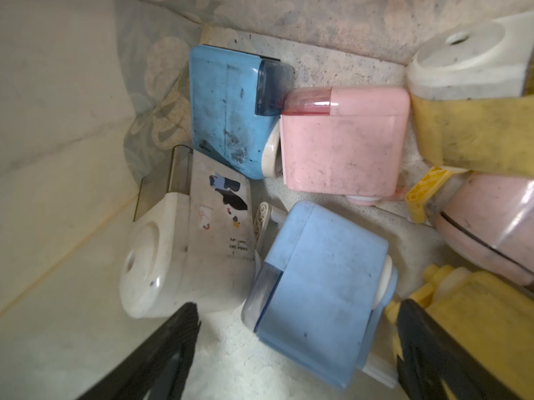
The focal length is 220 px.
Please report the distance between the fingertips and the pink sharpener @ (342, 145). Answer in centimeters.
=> 9.4
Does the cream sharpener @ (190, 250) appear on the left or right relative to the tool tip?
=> left
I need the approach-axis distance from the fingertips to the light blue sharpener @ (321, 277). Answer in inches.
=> 1.1
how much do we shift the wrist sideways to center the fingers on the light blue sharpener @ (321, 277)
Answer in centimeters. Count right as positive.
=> 1.4
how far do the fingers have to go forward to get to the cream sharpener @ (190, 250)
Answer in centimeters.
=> 3.0
